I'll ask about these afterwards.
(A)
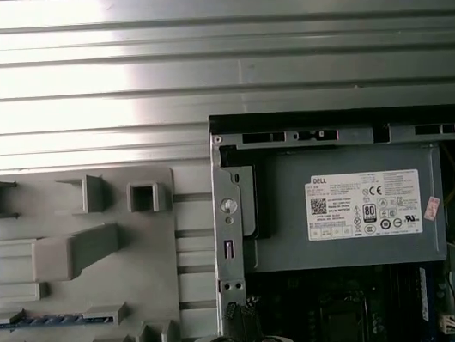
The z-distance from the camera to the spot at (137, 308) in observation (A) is fourteen inches.
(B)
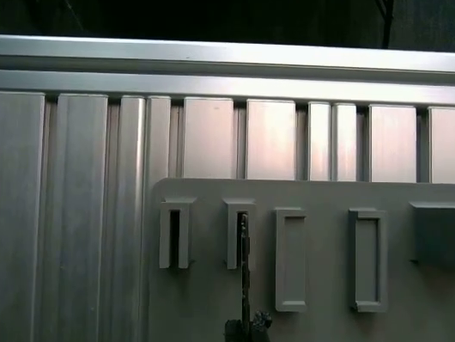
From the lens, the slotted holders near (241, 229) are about seven inches away.
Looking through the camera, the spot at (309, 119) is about nine inches away.
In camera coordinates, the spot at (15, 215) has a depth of eight inches.
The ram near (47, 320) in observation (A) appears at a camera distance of fourteen inches.
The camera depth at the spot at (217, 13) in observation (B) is forty-one inches.
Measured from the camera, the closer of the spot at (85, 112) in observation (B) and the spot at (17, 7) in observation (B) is the spot at (85, 112) in observation (B).
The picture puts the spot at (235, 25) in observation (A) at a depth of fifteen inches.
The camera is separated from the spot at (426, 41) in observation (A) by sixteen inches.
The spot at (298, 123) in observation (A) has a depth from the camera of nine inches.
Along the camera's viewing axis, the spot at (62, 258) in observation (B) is eight inches out.
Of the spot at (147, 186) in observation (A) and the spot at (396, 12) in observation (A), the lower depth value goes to the spot at (147, 186) in observation (A).
